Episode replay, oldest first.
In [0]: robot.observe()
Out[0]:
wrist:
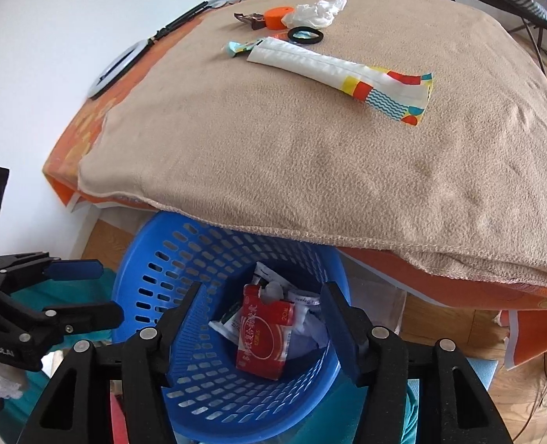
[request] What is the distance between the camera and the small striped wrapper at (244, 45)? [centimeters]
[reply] ~23.2 cm
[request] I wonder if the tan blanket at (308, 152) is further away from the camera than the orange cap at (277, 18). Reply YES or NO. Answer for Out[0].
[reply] NO
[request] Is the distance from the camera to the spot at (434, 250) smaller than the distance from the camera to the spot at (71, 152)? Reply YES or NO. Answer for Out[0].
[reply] YES
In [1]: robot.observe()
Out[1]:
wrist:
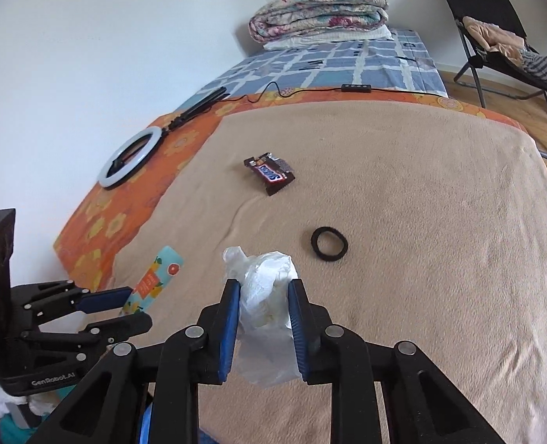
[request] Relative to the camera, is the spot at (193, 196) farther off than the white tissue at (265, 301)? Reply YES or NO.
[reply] YES
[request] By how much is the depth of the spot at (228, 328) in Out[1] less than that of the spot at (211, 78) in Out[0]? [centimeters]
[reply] 15.4 cm
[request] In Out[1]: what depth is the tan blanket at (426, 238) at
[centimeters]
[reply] ~21.3 cm
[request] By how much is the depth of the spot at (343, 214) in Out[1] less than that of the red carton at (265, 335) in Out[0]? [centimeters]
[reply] 7.5 cm
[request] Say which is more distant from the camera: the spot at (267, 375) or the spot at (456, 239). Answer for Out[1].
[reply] The spot at (456, 239)
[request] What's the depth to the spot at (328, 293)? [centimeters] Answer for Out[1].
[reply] ~21.4 cm
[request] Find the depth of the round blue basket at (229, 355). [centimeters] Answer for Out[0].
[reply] ~36.5 cm
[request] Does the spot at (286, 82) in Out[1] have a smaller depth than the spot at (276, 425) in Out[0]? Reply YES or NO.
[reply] NO
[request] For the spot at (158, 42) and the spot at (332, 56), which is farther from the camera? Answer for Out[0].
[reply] The spot at (158, 42)
